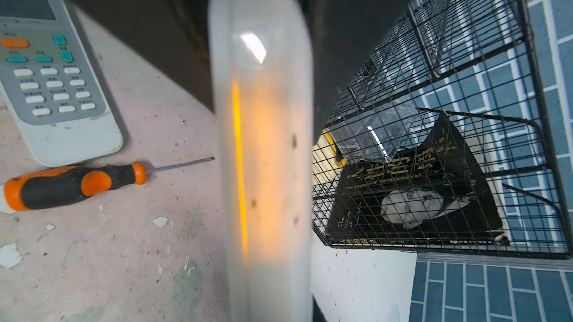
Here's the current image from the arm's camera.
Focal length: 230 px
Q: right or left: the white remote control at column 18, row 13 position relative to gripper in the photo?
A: Left.
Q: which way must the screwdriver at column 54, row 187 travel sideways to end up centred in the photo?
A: Right.
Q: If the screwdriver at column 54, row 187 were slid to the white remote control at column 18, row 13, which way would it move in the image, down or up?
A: Up.
